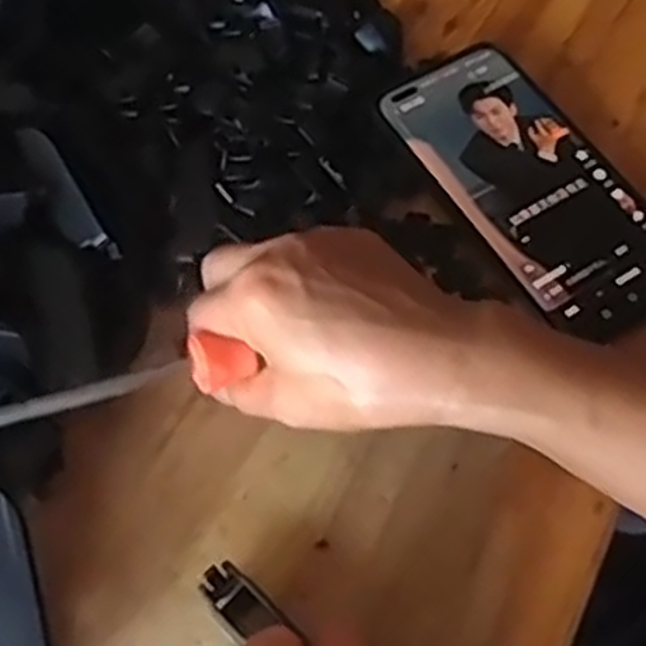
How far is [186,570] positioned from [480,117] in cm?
24.2

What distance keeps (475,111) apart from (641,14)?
0.412 ft

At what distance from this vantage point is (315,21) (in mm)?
494

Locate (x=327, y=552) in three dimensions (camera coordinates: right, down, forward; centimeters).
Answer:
(0.3, 8.7, 38.0)

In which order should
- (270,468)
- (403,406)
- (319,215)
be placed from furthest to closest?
(319,215), (270,468), (403,406)

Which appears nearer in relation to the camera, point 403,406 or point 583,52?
point 403,406

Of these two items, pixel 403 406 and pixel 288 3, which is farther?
pixel 288 3

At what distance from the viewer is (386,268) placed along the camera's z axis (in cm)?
35.4

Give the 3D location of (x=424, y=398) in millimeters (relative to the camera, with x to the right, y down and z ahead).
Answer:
(36, 25, 333)

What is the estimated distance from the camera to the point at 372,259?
14.08 inches

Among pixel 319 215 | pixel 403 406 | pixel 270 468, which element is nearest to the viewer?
pixel 403 406

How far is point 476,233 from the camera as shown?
430 millimetres

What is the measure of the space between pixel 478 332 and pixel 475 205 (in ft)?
0.375

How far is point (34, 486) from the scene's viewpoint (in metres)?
0.396

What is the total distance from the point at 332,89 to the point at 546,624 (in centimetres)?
26.4

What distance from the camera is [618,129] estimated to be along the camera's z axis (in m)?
0.472

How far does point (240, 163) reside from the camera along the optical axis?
0.453m

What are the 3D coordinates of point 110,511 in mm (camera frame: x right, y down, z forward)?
(-81, 72, 393)

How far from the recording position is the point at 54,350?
398 mm

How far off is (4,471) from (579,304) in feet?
0.791

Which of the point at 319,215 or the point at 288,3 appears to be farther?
the point at 288,3

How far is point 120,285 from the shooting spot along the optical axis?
0.422 meters

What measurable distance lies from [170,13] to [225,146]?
91mm
